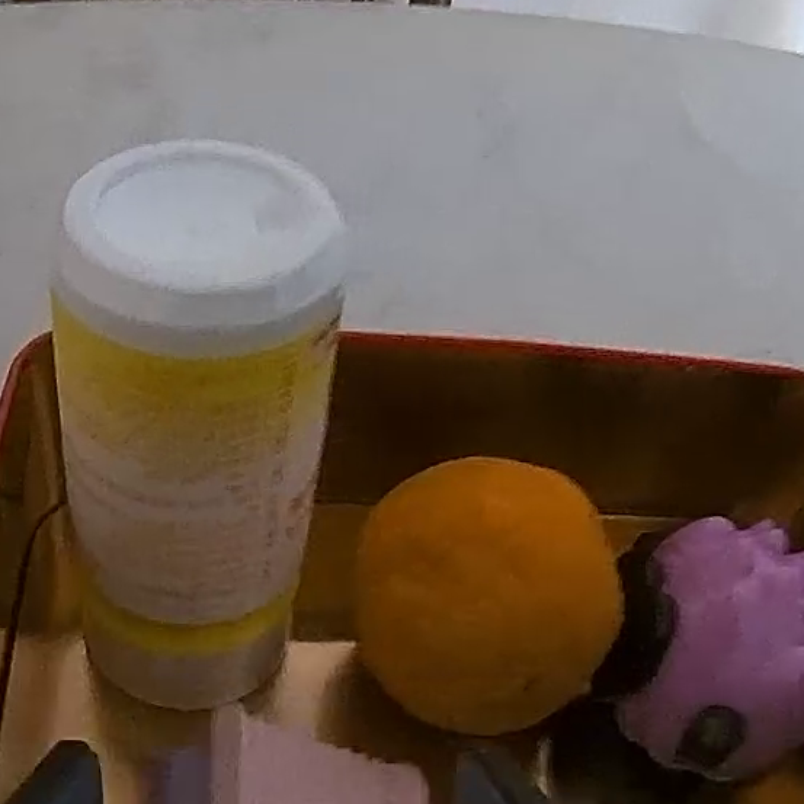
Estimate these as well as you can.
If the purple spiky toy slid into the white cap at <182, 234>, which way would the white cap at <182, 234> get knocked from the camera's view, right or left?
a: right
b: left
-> b
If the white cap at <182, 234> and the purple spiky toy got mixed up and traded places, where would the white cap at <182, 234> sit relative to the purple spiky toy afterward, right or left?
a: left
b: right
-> b
